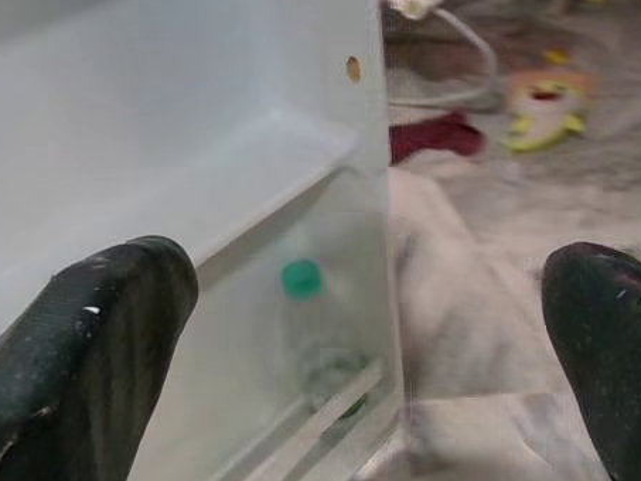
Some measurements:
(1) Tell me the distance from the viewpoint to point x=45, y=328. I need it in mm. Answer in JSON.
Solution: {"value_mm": 65}
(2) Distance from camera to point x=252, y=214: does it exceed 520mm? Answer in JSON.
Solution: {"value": false}
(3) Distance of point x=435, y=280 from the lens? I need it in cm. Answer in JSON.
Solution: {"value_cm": 110.2}
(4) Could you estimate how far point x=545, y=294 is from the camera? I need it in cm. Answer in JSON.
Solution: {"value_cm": 10.6}
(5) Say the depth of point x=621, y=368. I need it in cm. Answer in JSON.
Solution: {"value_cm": 7.7}
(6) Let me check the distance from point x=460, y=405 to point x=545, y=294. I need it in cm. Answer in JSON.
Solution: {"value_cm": 86.1}
